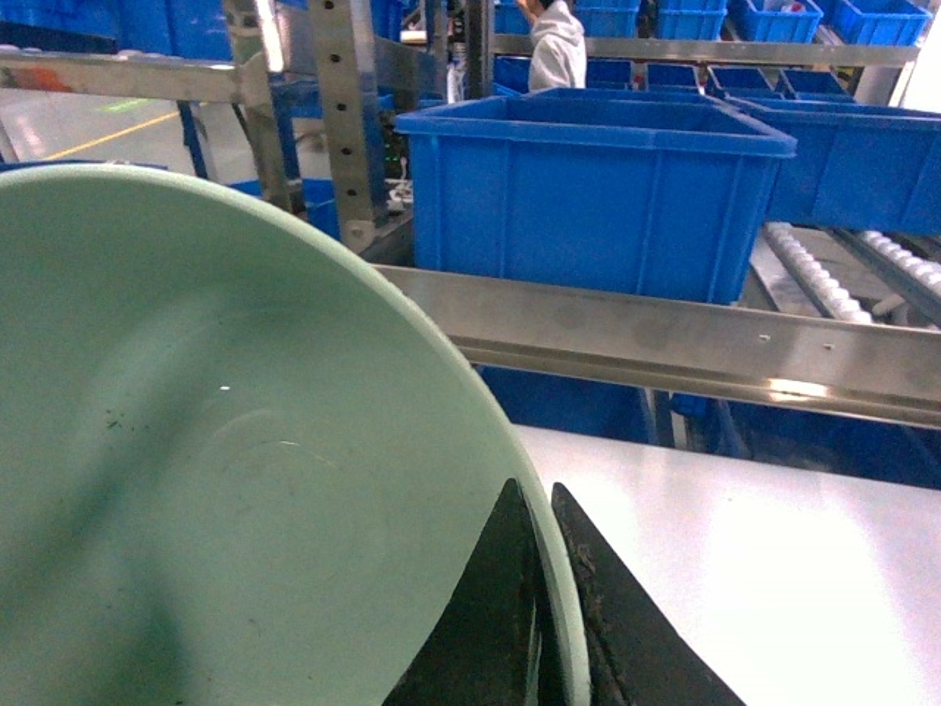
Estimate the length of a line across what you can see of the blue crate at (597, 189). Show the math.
Real size ≈ 34.6 cm
Opposite edges: (412, 168), (764, 208)
Size in pixels = √((764 − 412)² + (208 − 168)²) = 354 px
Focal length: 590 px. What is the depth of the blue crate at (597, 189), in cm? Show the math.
Depth = focal length × real size ÷ size in pixels = 590 × 34.6 ÷ 354 = 57.7 cm
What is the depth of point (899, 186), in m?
0.932
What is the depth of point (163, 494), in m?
0.119
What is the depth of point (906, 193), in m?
0.936
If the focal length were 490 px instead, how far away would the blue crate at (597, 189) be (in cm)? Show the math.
Depth = focal length × real size ÷ size in pixels = 490 × 34.6 ÷ 354 = 47.9 cm
